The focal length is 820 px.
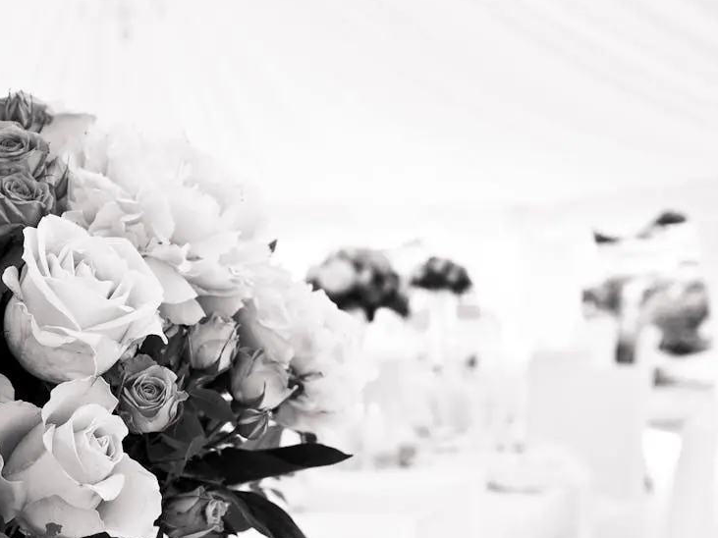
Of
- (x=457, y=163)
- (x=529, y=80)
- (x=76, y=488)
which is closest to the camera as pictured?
(x=76, y=488)

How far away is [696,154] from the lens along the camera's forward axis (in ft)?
18.1

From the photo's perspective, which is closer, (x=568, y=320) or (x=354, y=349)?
(x=354, y=349)

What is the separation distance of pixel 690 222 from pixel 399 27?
141 inches

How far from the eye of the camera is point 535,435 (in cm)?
412

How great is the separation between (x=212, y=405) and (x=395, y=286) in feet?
17.3

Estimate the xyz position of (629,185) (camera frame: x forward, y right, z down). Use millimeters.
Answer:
(6729, 2195, -683)

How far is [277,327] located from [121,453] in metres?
0.17

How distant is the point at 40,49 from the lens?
4946 mm

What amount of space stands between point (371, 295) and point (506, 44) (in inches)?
81.9

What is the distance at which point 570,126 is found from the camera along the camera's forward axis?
5.18 metres

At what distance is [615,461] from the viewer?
3.89m

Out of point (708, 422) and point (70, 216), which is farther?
point (708, 422)

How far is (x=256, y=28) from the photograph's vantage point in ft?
15.6

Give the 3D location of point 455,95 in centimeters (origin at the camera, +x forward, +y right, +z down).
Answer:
(503, 59, -106)

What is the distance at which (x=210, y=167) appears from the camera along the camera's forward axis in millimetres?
627

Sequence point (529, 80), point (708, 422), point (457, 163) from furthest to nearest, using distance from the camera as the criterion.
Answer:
point (457, 163) → point (529, 80) → point (708, 422)

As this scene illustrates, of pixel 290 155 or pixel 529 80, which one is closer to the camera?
pixel 529 80

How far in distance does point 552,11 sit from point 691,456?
81.3 inches

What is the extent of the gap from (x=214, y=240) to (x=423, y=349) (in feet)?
16.0

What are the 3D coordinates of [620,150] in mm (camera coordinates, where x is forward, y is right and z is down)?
(5611, 1770, -802)

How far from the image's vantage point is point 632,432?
3857 millimetres

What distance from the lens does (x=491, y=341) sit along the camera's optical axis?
4.99m
